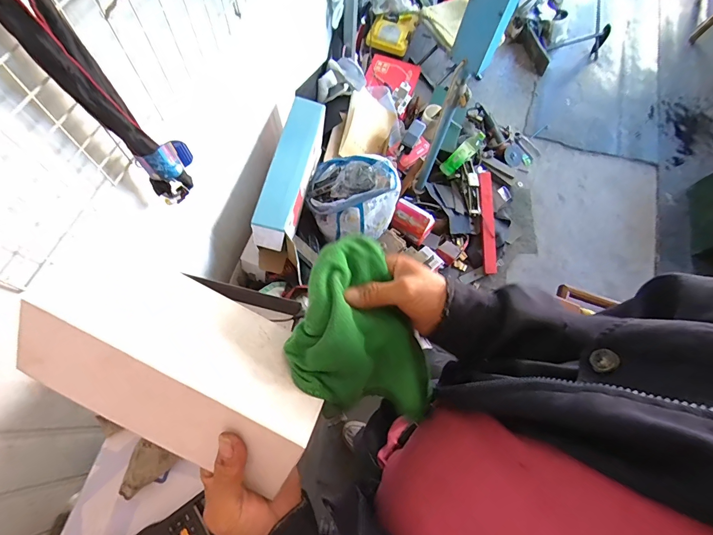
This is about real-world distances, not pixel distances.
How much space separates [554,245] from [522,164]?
39.9 cm

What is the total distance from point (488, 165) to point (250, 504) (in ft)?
5.276

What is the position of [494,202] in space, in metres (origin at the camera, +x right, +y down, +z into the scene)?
(0.587, -0.276, 1.543)

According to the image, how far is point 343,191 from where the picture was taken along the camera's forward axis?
1.115m

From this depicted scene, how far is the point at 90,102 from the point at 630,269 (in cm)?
180.2

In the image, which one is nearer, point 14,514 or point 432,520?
point 432,520

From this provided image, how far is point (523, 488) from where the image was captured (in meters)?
0.225

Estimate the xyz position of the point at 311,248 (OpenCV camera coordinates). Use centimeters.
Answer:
(-14.7, -6.2, 119.7)

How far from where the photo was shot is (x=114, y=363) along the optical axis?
28.6 cm

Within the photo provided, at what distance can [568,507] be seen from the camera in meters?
0.197

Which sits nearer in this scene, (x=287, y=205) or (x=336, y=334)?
(x=336, y=334)

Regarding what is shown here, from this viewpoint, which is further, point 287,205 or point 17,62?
point 287,205

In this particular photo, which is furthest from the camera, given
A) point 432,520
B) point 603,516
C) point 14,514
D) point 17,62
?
point 14,514

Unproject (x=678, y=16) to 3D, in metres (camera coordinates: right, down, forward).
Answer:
(1.067, -0.831, 1.204)

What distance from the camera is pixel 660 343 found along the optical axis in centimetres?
24.4

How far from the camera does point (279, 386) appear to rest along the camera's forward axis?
324 millimetres

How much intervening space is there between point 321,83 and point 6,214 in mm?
1098

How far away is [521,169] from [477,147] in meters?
0.318

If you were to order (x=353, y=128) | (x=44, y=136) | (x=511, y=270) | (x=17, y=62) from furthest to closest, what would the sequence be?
1. (x=511, y=270)
2. (x=353, y=128)
3. (x=44, y=136)
4. (x=17, y=62)

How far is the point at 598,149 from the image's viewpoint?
162.3 centimetres

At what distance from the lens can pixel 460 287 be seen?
36.5 cm

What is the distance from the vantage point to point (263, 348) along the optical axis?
13.94 inches

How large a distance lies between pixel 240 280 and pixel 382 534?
1.020m
